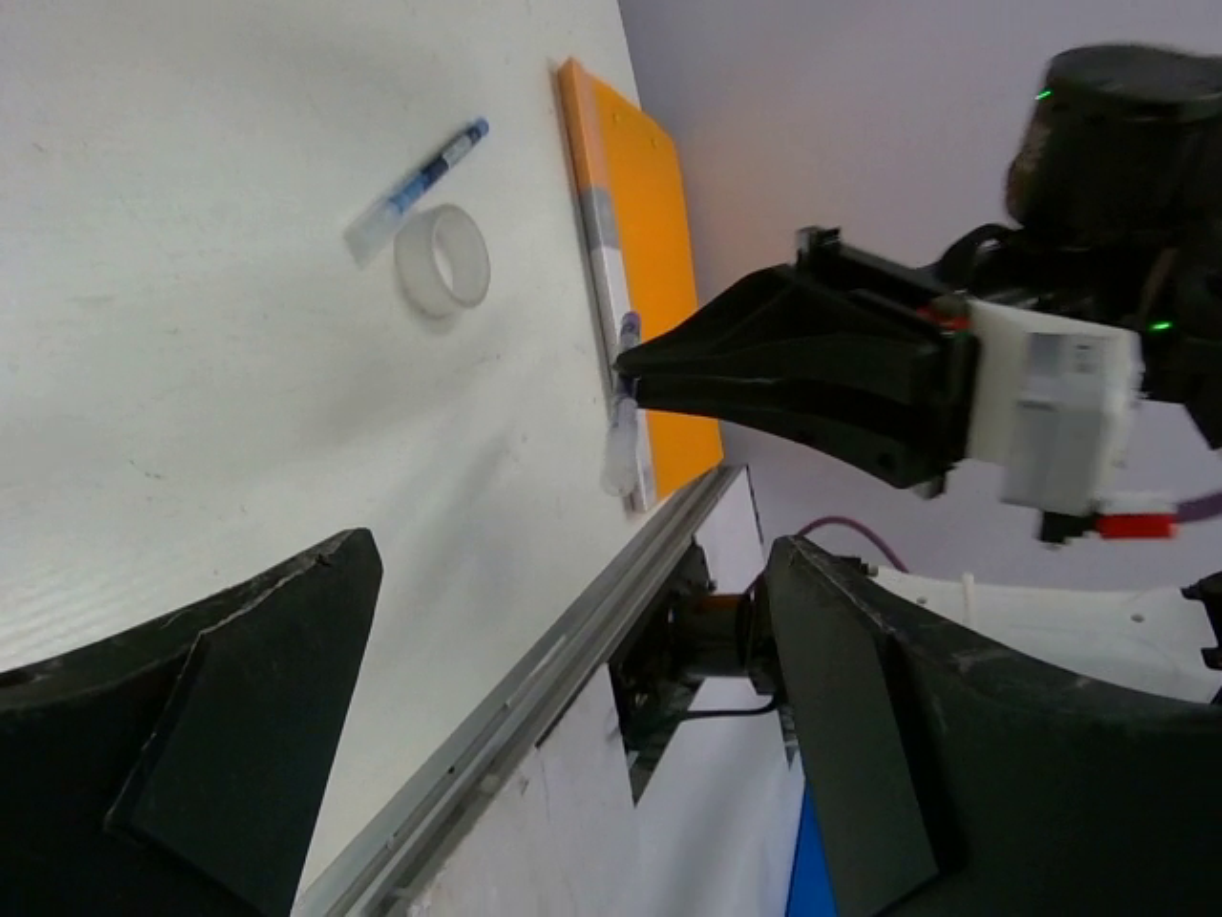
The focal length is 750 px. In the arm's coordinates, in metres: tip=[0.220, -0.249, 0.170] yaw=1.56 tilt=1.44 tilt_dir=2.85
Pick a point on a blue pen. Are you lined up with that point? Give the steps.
Blue pen: pixel (375, 228)
Spot straight below the gripper: (102, 609)
Offset right in the image ≈ 0.070 m
Offset up in the image ≈ 0.181 m
Image right, in the arm's axes = (cos(yaw), sin(yaw)) = (cos(1.56), sin(1.56)) = (0.011, 1.000)
Image up, in the arm's axes = (-sin(yaw), cos(yaw)) = (-1.000, 0.011)
Move = offset right × image right + offset up × image up = 0.070 × (0.011, 1.000) + 0.181 × (-1.000, 0.011) = (-0.180, 0.072) m
Target = tip + move = (0.220, -0.249) + (-0.180, 0.072) = (0.040, -0.177) m
Distance to move = √((-0.180)² + 0.072²) = 0.194 m
Lined up (within 0.02 m)? 0.194 ≥ 0.02, so no
